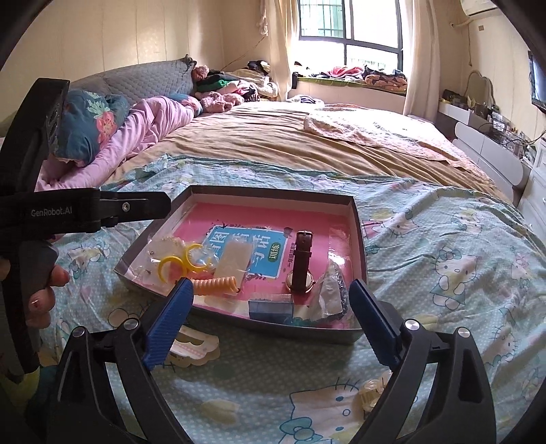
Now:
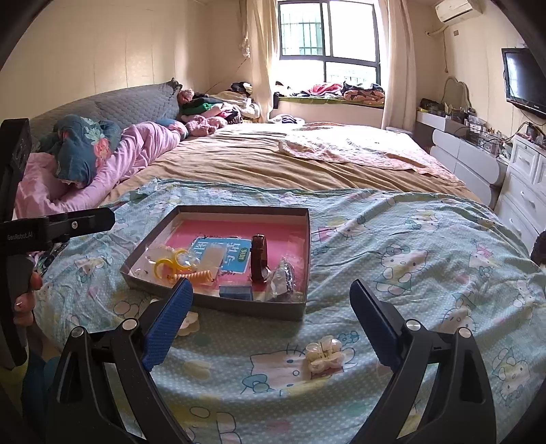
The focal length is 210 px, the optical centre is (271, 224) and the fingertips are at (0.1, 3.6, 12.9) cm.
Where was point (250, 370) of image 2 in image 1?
[290, 413]
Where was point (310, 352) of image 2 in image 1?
[367, 390]
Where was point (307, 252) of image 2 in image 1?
[359, 253]
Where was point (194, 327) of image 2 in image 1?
[213, 354]
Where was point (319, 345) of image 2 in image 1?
[380, 381]
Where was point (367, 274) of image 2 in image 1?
[423, 283]
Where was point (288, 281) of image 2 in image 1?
[342, 297]
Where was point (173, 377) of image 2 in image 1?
[188, 419]
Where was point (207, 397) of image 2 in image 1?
out of view
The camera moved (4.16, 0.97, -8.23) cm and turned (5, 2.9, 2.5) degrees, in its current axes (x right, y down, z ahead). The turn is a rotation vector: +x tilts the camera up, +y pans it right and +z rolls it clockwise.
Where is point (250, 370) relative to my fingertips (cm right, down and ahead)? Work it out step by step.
In image 1: (290, 413)
Lens distortion: too large to triangulate
Estimated depth ≈ 19.6 cm
Right of the camera ≈ -2.4 cm
Down from the camera ≈ 16.6 cm
From the fingertips = (right, down, depth) − fingertips = (-2.4, 16.6, 19.6) − (0.1, 3.6, 12.9) = (-2.5, 13.0, 6.7) cm
Between the fingers? no
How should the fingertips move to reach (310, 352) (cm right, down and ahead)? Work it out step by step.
In image 1: (367, 390)
Lens distortion: too large to triangulate
Estimated depth ≈ 20.0 cm
Right of the camera ≈ 4.4 cm
Down from the camera ≈ 14.3 cm
From the fingertips = (right, down, depth) − fingertips = (4.4, 14.3, 20.0) − (0.1, 3.6, 12.9) = (4.3, 10.7, 7.1) cm
Between the fingers? no
